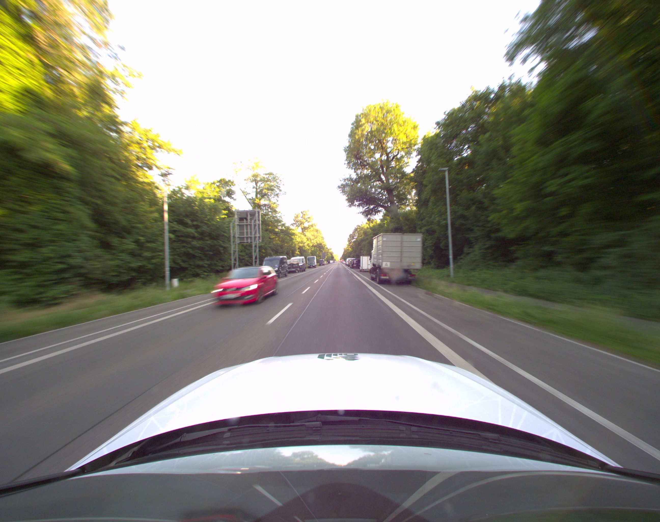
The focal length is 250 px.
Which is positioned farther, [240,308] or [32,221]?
[32,221]

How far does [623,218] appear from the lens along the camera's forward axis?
404 inches

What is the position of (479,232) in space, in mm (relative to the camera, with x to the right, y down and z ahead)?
(10172, -1841, 17340)

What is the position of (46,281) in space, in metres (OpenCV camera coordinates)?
(-13.50, 1.03, 11.58)

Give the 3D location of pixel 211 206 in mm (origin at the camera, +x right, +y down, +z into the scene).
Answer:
(-11544, -4918, 23130)

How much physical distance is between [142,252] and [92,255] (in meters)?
3.78

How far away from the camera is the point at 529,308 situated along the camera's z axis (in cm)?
725

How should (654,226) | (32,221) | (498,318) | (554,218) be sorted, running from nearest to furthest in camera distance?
(498,318) < (654,226) < (32,221) < (554,218)

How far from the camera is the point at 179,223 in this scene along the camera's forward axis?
2387cm

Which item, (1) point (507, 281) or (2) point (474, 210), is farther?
(2) point (474, 210)

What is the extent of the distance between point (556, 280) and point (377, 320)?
8.76 meters

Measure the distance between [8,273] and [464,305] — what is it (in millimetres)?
18324

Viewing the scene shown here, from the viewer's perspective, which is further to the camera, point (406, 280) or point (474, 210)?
point (474, 210)

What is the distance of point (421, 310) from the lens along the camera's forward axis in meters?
7.79

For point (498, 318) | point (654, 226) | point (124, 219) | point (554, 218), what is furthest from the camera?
point (124, 219)

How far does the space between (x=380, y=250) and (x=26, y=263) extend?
55.6 ft

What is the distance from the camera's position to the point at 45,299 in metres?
11.2

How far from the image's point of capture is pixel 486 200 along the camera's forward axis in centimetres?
1574

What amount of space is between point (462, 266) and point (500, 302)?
37.4 ft

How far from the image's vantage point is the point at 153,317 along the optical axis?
793 cm

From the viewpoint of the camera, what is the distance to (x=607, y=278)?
8.11 m

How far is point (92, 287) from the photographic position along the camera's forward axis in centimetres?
1382

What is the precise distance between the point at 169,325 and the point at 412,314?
21.9 ft
